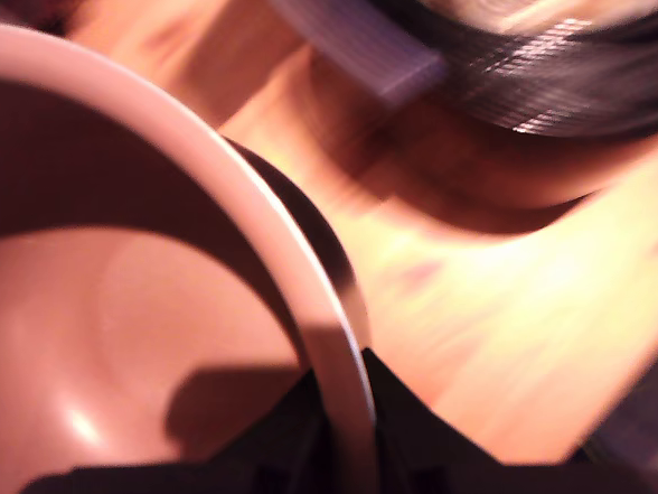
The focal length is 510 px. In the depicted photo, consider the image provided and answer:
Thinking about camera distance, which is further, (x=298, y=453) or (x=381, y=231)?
(x=381, y=231)

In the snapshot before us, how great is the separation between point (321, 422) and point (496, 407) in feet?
0.791

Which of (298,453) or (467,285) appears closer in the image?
(298,453)

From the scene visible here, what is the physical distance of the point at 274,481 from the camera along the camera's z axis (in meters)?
0.069

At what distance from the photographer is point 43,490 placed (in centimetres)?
5.7

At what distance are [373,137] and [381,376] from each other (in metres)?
0.252

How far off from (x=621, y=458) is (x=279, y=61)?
33.1cm

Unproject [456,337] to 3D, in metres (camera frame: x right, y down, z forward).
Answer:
(0.079, 0.056, 0.314)

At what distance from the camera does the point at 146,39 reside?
0.370 metres

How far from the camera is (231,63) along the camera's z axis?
0.360 meters

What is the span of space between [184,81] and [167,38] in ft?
0.120

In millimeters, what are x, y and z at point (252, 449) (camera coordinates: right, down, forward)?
(-13, 34, 84)

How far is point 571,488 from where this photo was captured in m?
0.054

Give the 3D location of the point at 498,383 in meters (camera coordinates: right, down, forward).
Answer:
(0.102, 0.082, 0.307)

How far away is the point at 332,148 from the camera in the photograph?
342 mm

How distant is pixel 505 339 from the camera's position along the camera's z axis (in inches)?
12.23

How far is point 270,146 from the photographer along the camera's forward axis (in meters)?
0.347

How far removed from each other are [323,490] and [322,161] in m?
0.263

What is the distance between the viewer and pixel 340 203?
1.100 ft

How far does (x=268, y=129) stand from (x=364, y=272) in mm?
119

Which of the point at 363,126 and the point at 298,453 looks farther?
the point at 363,126
